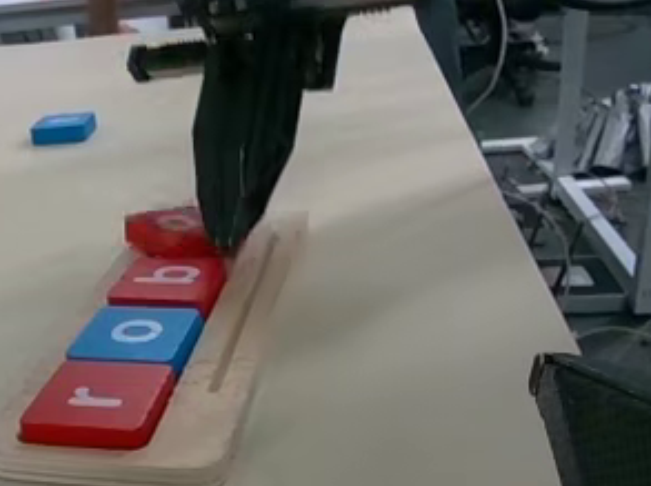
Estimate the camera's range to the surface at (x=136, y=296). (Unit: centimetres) Roughly 24.4 cm.
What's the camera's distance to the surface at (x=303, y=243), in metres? The camera is 0.284 m from the surface at (x=303, y=243).
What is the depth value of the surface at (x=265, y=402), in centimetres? About 21.5 cm.
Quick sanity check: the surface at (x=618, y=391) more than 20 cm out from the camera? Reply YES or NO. NO
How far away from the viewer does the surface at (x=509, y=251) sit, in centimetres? Estimated at 28.9 cm.
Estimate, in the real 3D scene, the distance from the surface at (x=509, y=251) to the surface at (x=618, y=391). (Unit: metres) I get 0.204 m.
